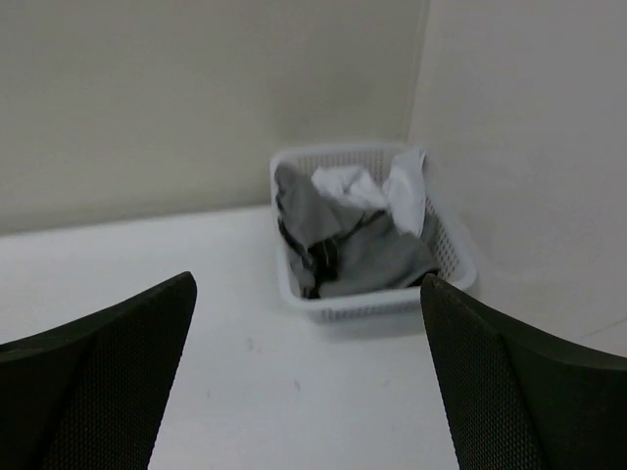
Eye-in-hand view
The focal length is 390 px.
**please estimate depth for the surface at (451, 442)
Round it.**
roughly 0.45 meters

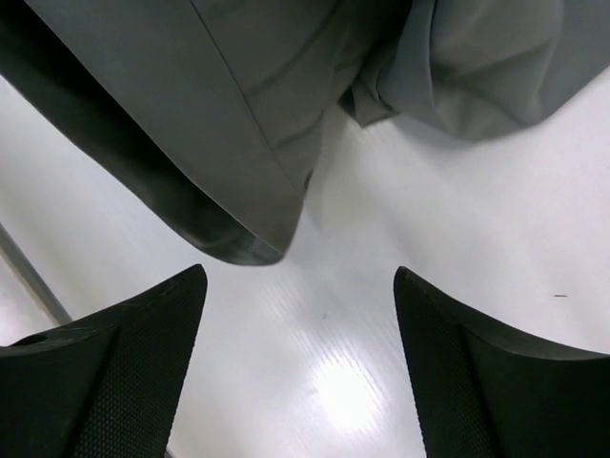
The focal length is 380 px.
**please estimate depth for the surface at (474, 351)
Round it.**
roughly 0.08 meters

